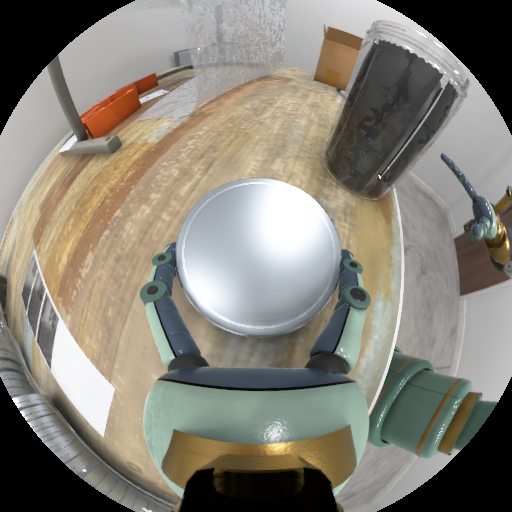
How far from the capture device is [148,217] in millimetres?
118

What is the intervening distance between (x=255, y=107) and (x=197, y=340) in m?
0.30

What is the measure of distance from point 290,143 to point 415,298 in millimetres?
1463

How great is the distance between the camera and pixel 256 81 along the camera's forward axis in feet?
0.86

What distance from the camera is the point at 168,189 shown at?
0.13 meters

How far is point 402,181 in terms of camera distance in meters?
1.32

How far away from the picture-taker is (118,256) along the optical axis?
0.10m

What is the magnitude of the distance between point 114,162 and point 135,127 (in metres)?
0.10

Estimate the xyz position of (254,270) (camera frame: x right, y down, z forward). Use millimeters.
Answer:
(-1, 7, 81)

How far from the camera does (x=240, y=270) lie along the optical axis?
8.1 centimetres

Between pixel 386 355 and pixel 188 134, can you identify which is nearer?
pixel 386 355

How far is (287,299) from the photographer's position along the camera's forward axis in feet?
0.25

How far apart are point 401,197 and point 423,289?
3.043ft

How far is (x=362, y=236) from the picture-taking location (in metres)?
0.12

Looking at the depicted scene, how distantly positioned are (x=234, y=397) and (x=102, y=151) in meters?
0.31

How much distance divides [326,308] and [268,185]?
0.284ft

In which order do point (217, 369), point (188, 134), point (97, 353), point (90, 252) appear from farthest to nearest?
point (188, 134)
point (90, 252)
point (97, 353)
point (217, 369)

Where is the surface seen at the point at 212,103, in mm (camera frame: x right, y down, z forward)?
(-72, -252, 196)

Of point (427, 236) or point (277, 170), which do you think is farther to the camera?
point (427, 236)

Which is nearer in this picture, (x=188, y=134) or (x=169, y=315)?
(x=169, y=315)

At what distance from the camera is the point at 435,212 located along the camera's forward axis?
1.25 m

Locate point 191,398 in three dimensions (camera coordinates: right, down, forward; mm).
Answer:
(-12, 26, 22)

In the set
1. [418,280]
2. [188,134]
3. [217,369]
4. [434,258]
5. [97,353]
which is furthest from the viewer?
[434,258]
